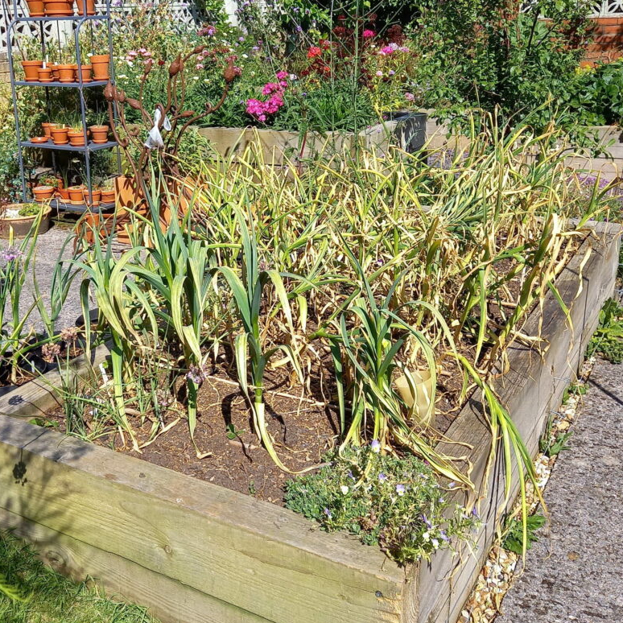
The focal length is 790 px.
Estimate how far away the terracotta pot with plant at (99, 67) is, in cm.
620.5
